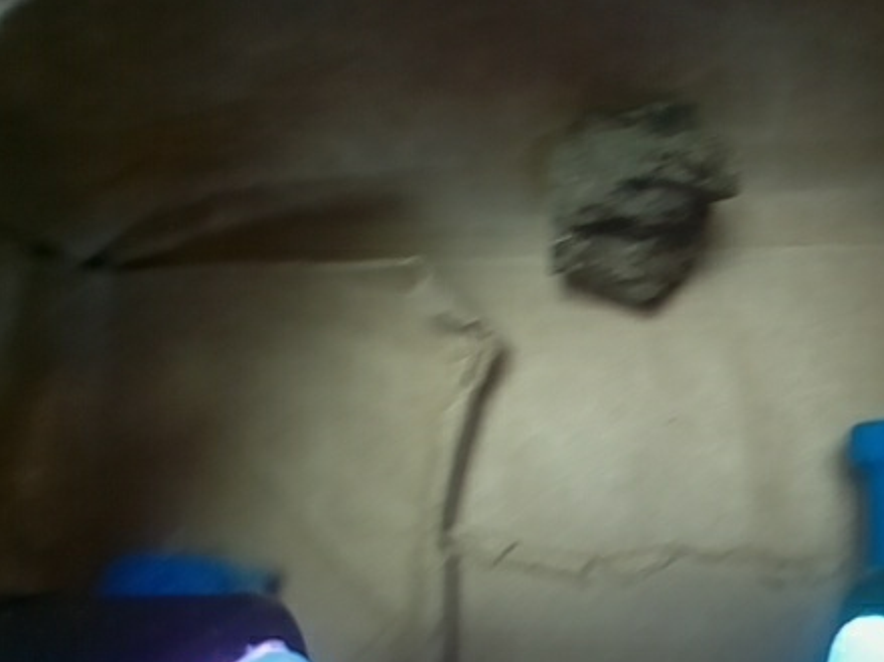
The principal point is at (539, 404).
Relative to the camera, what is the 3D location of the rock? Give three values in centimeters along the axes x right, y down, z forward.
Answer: (1.5, -3.3, 11.0)
